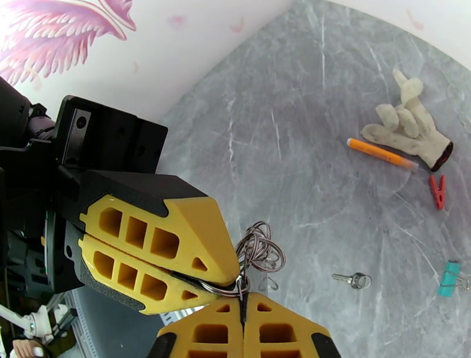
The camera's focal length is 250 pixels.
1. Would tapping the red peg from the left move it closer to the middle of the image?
no
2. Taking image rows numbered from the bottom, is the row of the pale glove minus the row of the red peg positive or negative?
positive
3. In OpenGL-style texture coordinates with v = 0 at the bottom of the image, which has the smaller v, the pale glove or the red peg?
the red peg
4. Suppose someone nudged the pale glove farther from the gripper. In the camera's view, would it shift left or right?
right
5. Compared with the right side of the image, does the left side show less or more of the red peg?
less
